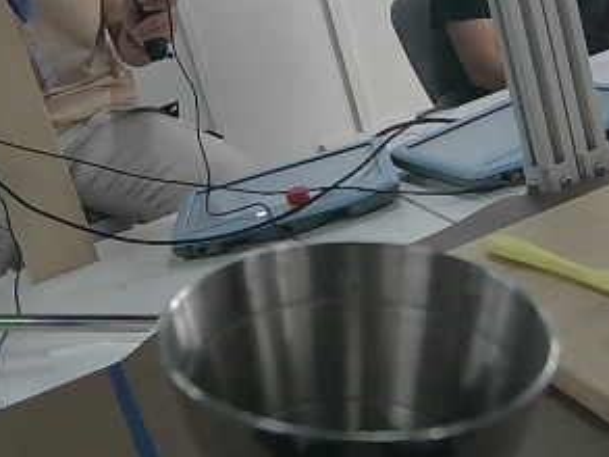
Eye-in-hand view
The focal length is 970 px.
> Estimate the distance that separates the spot at pixel x=63, y=412 and the spot at pixel x=410, y=144. Use m.
0.745 meters
> What depth does the camera see the spot at pixel x=580, y=383 at (m)?
0.505 meters
> Length of the straight line joining the spot at pixel x=348, y=250 and the spot at pixel x=580, y=383 (m)?
0.303 meters
> I'd like the distance from the camera to the spot at pixel x=125, y=426. Use m.
0.630 meters
> What's the distance to the spot at pixel x=80, y=356 from the camera position (m)?
0.924 meters
> nearer the camera? the spot at pixel x=410, y=144 or the spot at pixel x=358, y=65
the spot at pixel x=410, y=144
